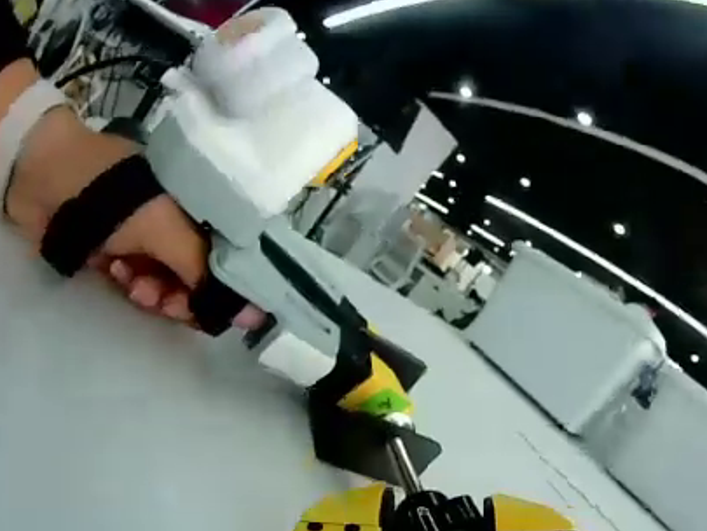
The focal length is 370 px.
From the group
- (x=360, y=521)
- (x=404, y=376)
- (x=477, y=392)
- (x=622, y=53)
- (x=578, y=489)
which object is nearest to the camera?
(x=360, y=521)

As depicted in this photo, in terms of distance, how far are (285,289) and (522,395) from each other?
2.246 ft

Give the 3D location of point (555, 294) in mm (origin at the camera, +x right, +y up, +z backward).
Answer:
(428, -55, -705)

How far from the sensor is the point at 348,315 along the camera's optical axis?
189mm

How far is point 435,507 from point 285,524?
0.178ft

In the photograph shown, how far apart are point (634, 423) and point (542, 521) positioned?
686 millimetres

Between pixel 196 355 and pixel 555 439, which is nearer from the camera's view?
pixel 196 355

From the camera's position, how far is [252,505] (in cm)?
10.5

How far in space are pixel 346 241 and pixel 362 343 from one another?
3557mm

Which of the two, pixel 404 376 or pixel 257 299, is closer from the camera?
pixel 257 299

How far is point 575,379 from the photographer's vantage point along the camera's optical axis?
2.020ft

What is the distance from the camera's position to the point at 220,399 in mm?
150

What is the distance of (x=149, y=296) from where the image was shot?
140 millimetres

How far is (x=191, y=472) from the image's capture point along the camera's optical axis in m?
0.102

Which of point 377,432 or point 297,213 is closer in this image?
point 377,432

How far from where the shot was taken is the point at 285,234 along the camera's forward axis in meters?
0.195

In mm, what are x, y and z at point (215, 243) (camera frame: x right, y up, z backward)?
(-51, 9, -131)

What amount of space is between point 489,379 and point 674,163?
282.5 centimetres

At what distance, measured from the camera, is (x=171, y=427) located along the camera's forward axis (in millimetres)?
115

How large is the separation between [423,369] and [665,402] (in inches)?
23.87

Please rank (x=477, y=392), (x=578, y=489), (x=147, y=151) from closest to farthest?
(x=147, y=151)
(x=578, y=489)
(x=477, y=392)

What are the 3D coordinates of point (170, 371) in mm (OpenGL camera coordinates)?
(-82, -41, -143)

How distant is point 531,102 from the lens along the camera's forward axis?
10.957 feet
